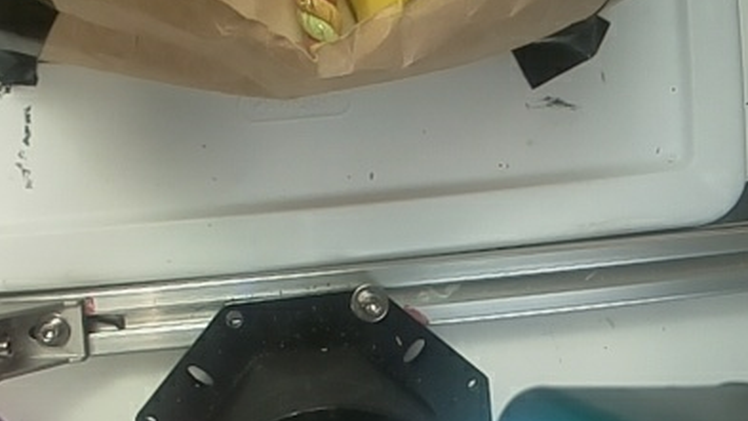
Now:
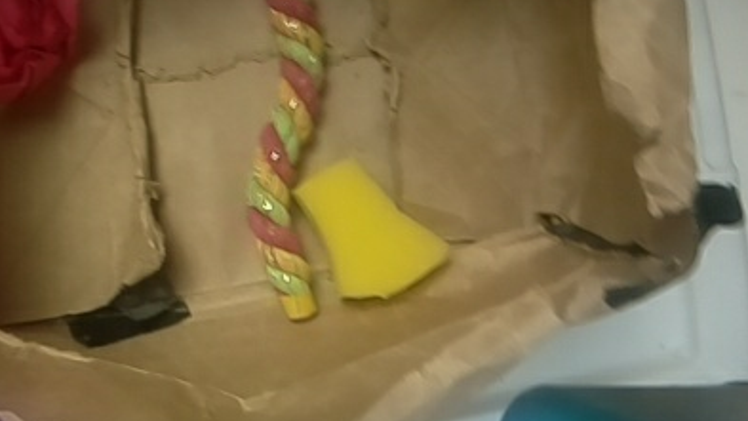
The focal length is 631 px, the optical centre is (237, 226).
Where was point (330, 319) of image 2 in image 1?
hidden
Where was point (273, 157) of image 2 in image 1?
out of view
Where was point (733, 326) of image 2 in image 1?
[724, 140]
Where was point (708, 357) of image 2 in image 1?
[700, 165]
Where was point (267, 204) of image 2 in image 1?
out of view
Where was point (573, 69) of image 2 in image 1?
out of view
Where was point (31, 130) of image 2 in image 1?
out of view
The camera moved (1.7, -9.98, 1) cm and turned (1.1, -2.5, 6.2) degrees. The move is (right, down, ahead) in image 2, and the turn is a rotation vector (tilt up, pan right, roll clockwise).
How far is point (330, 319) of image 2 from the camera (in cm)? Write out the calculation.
In image 1: hidden, so can't triangulate
Depth by eye ≈ 24.7 cm
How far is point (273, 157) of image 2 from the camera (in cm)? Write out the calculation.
In image 1: out of view, so can't triangulate
Depth by eye ≈ 24.6 cm
